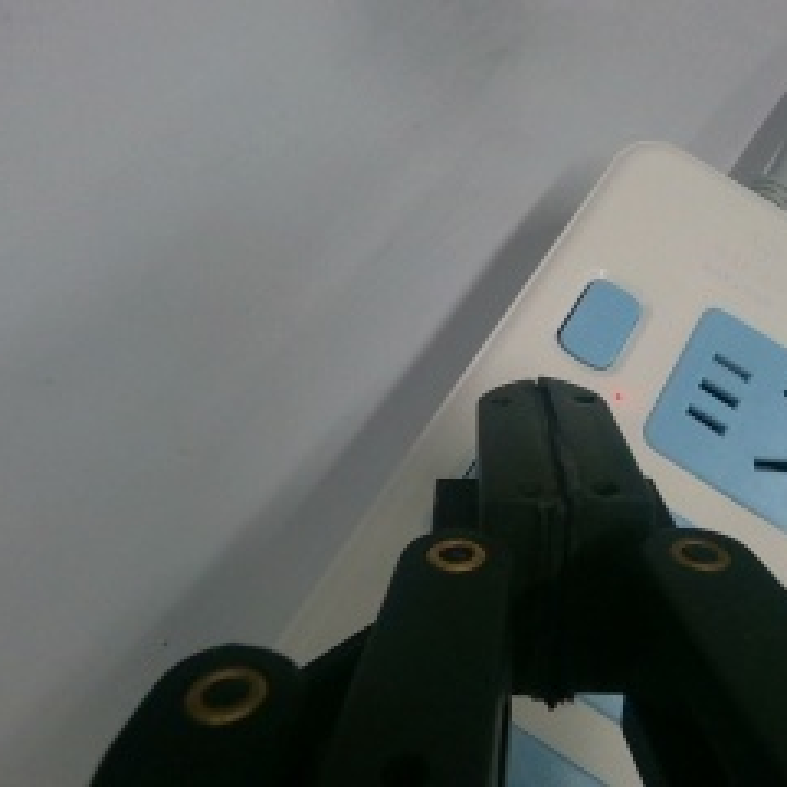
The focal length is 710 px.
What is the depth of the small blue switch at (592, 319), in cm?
12.6
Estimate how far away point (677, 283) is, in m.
0.14
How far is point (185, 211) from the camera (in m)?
0.16
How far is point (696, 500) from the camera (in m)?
0.12
